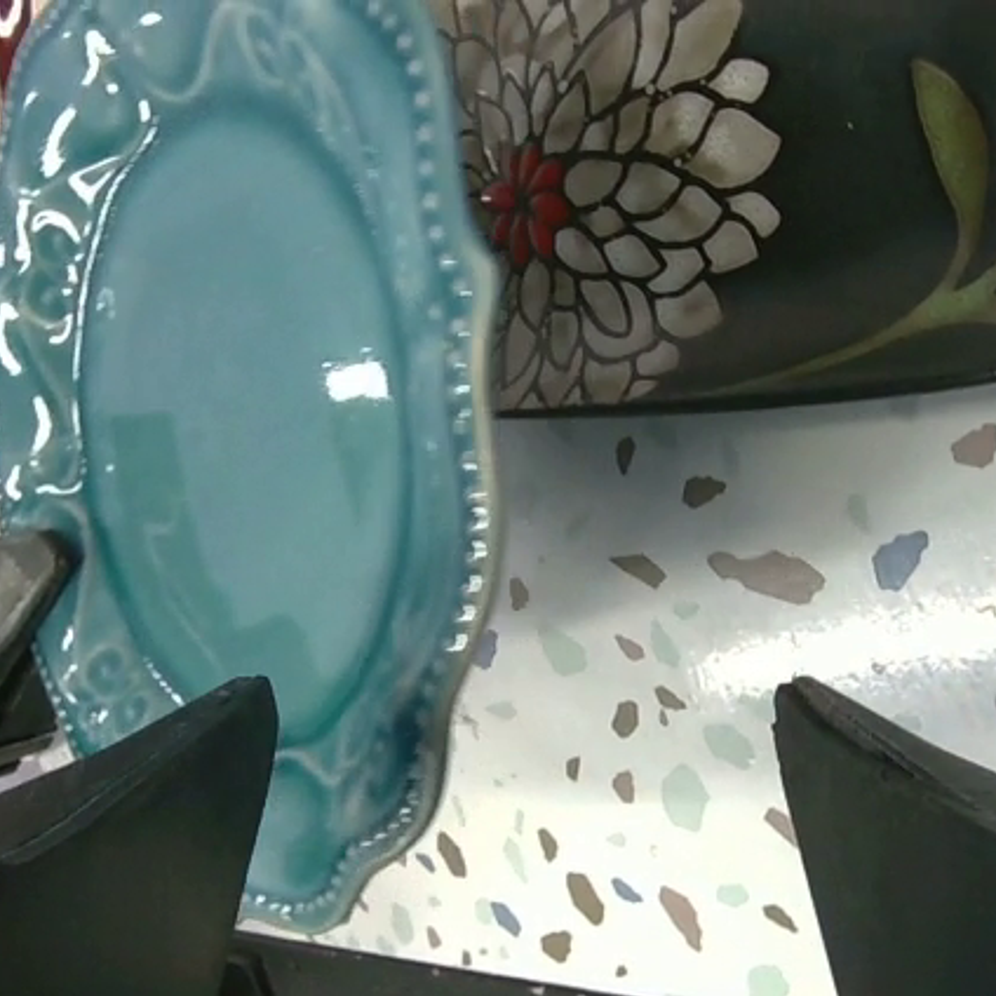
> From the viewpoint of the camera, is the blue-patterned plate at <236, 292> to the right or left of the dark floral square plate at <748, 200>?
left
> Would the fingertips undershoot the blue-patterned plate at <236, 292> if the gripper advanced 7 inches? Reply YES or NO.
NO
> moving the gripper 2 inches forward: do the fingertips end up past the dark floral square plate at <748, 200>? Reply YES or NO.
NO
